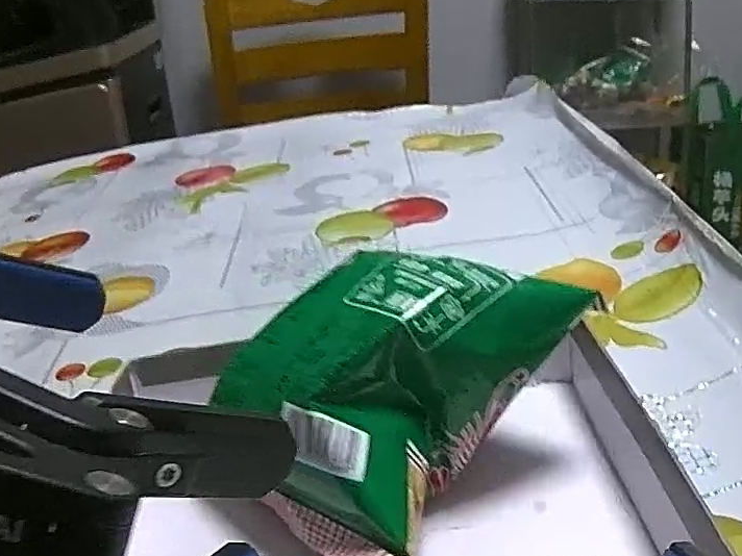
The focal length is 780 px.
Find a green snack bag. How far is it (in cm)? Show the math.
Position in the image: (391, 367)
Opposite edges: (282, 516), (461, 261)
Apparent size = sqrt((461 - 282)**2 + (516 - 261)**2) = 312 px
Actual size ~ 10.2 cm
Depth = focal length * actual size / apparent size = 780 * 10.2 / 312 = 25.5 cm
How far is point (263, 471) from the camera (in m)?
0.157
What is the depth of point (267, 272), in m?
0.464
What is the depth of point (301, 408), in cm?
22.8
